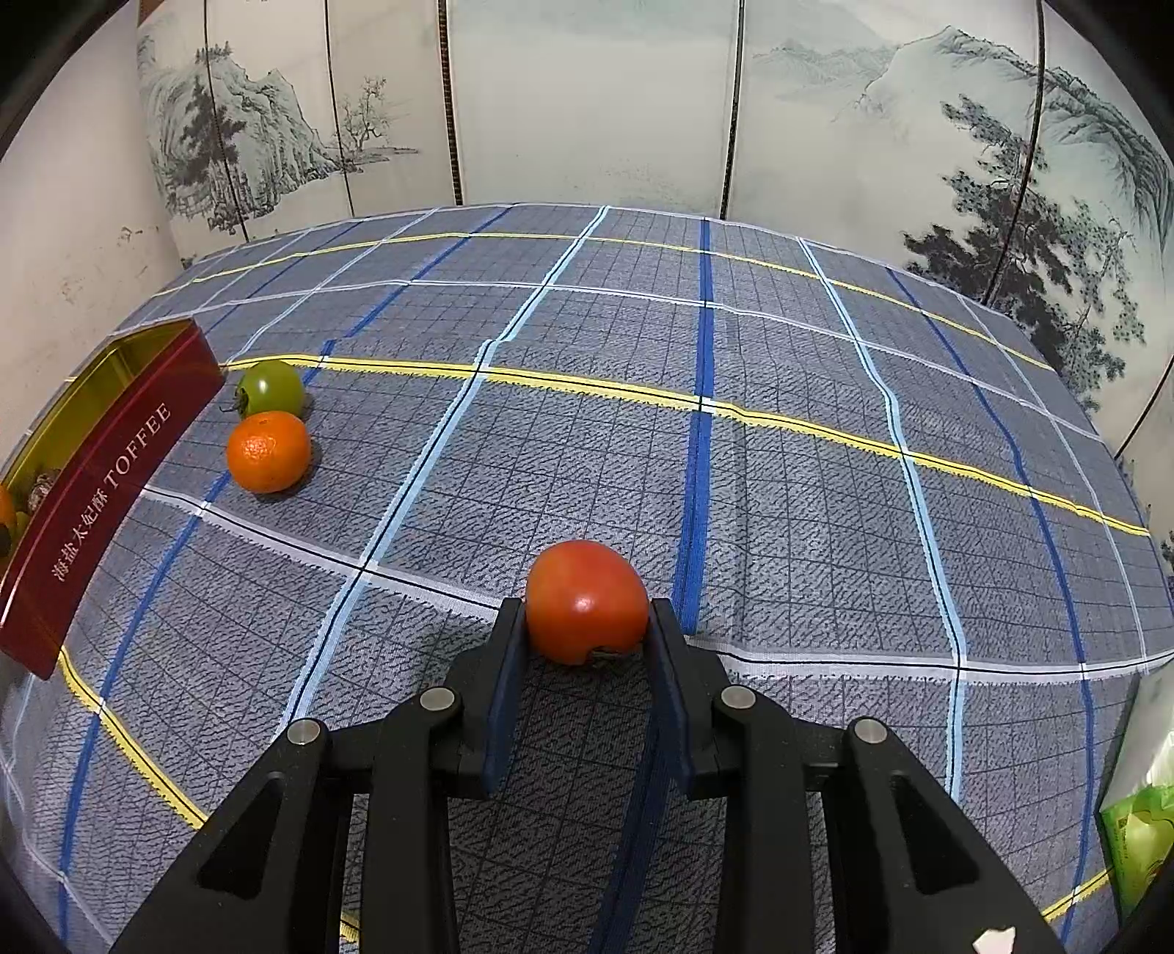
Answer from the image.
Would shifting the green tomato seen at x=271, y=385 to the left, in the camera's view, reduce its clearance from the red tomato seen at x=585, y=594?
no
Suppose the red tomato seen at x=585, y=594 and the green tomato seen at x=271, y=385 switched positions. On which side of the green tomato seen at x=271, y=385 would the red tomato seen at x=585, y=594 then be, right or left?
left
A robot reported the green tomato seen at x=271, y=385 as the more distant object compared with the red tomato seen at x=585, y=594. Was that report accurate?
yes
If someone denied that the green tomato seen at x=271, y=385 is nearer the camera than the red tomato seen at x=585, y=594, would they be wrong or right?
right
